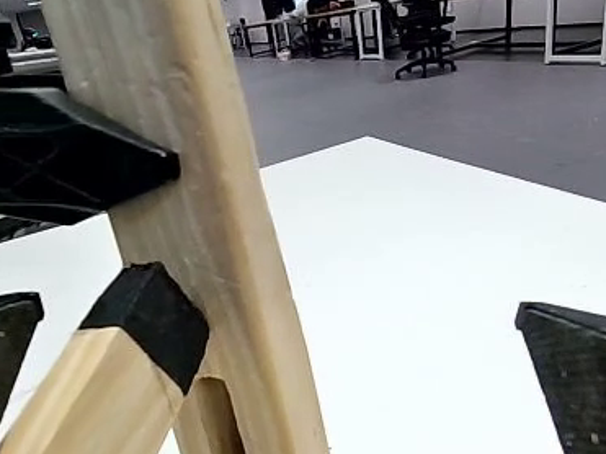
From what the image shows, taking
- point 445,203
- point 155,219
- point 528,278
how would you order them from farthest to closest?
point 445,203 → point 528,278 → point 155,219

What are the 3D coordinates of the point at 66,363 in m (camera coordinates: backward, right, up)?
(-0.078, -0.039, -0.022)

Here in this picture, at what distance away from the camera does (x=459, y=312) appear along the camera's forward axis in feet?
1.15

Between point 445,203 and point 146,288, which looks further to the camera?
point 445,203

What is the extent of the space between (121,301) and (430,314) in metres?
0.30

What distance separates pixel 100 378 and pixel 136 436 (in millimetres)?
13

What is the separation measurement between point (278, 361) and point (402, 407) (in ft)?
0.66

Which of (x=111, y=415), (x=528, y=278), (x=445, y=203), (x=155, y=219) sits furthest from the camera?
(x=445, y=203)

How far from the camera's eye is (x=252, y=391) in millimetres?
100

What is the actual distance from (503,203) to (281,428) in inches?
18.31

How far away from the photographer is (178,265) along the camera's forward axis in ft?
0.34

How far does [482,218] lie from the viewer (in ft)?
1.60

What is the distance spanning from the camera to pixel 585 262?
0.39 meters

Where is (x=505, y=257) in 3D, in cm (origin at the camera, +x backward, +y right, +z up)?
(-41.4, 16.6, -2.6)

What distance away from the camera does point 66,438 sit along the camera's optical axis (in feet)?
0.23

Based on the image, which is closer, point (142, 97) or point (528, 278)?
point (142, 97)

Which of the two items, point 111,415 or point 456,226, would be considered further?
point 456,226

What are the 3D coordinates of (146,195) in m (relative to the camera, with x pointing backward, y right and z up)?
(-0.100, -0.032, 0.006)

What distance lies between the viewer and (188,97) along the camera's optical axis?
89 mm

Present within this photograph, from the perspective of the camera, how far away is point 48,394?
7.4 cm

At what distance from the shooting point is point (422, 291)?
387 millimetres

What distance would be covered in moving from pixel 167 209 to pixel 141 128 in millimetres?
16

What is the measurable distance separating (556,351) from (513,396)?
0.21 metres
